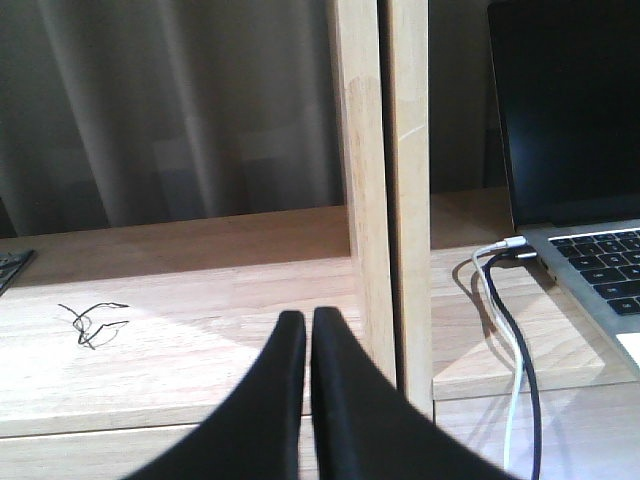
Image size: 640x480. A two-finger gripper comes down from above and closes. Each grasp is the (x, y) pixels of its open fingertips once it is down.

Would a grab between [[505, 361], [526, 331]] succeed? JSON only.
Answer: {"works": false, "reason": "blocked"}

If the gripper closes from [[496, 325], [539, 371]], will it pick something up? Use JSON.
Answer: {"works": false, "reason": "blocked"}

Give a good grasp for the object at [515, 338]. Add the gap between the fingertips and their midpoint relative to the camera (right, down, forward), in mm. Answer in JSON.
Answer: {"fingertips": [[479, 351], [553, 342]], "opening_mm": 51, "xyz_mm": [144, 88, 344]}

